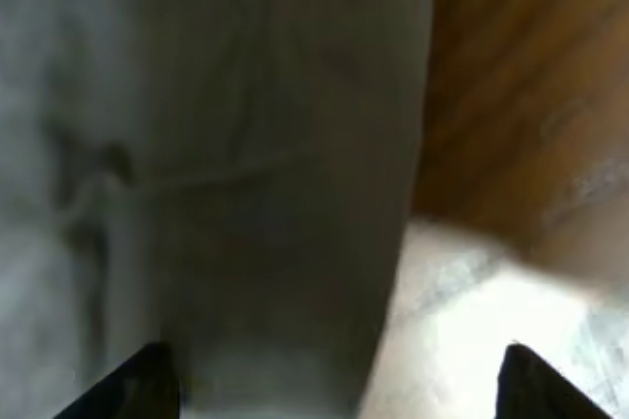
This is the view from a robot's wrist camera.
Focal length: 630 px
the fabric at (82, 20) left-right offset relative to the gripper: Left: 0.052 meters.
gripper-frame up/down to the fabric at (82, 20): Up: 0.045 meters.
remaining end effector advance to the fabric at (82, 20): 0.055 meters.
